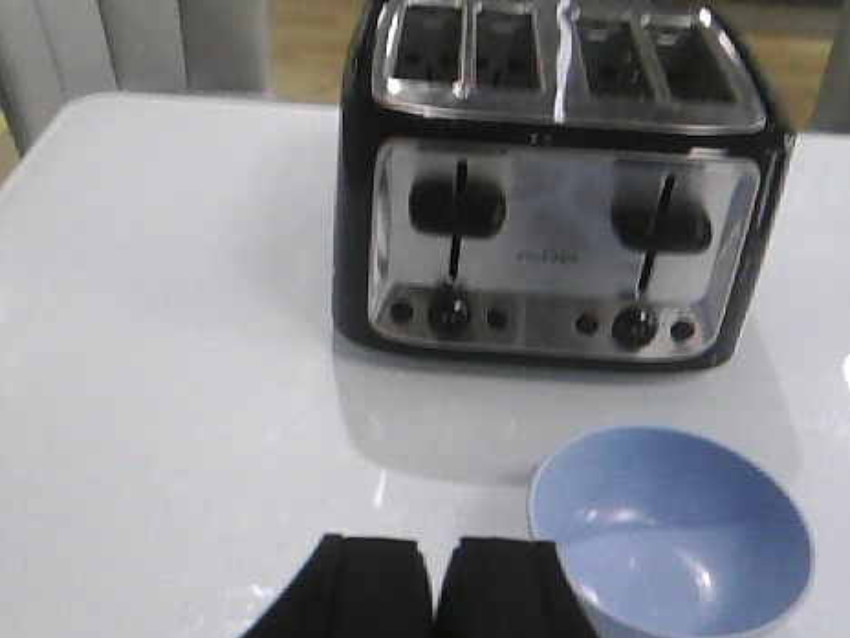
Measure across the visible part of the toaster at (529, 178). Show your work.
True span: about 24.5 cm
Edges: (339, 169), (779, 191)
Span in pixels = sqrt((779 - 339)^2 + (191 - 169)^2) = 441 px
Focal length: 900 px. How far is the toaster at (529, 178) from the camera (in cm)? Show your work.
Depth = focal length * true span / span in pixels = 900 * 24.5 / 441 = 50.0 cm
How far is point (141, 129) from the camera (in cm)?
82.6
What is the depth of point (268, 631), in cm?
9.3
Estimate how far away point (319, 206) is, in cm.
73.9
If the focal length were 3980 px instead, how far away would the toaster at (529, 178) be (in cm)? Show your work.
Depth = focal length * true span / span in pixels = 3980 * 24.5 / 441 = 221.1 cm
